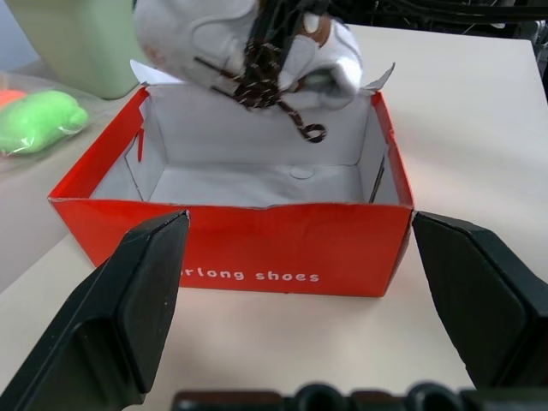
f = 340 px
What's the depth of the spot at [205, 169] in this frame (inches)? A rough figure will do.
13 inches
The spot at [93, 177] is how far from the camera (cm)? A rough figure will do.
22 centimeters
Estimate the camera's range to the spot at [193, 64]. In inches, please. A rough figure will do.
9 inches
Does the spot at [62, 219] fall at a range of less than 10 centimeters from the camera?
No
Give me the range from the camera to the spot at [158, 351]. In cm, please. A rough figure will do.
8 centimeters
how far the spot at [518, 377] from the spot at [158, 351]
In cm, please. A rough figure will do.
7 centimeters
